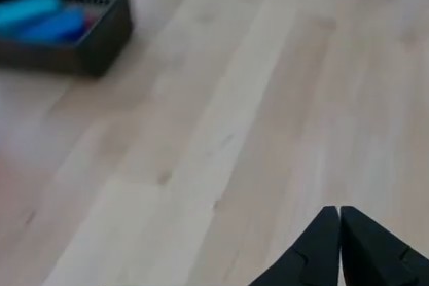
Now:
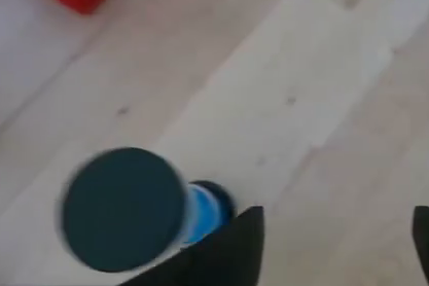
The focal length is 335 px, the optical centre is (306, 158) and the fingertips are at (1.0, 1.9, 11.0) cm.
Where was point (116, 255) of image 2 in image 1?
out of view
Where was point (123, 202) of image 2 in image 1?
out of view
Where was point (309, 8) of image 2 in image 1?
[125, 199]
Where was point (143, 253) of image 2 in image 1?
out of view
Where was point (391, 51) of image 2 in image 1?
[213, 206]
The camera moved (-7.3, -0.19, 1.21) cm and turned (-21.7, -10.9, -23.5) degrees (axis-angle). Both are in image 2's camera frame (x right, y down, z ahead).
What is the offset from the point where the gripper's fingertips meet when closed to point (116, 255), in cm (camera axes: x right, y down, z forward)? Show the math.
In image 1: out of view, so can't triangulate
Depth ≈ 11.4 cm
Right of the camera = (x − centre x) × depth / focal length = (116 − 306) × 11.4 / 335 = -6.5 cm
Down from the camera = (y − centre y) × depth / focal length = (255 − 158) × 11.4 / 335 = 3.3 cm
Offset = (right, down, depth) − fingertips = (-6.5, 3.3, 11.4) − (1.0, 1.9, 11.0) = (-7.5, 1.4, 0.4) cm
Between the fingers? no
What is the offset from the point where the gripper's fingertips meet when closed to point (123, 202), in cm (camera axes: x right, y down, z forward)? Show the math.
In image 1: out of view, so can't triangulate
Depth ≈ 11.8 cm
Right of the camera = (x − centre x) × depth / focal length = (123 − 306) × 11.8 / 335 = -6.4 cm
Down from the camera = (y − centre y) × depth / focal length = (202 − 158) × 11.8 / 335 = 1.5 cm
Offset = (right, down, depth) − fingertips = (-6.4, 1.5, 11.8) − (1.0, 1.9, 11.0) = (-7.4, -0.4, 0.8) cm
Between the fingers? no
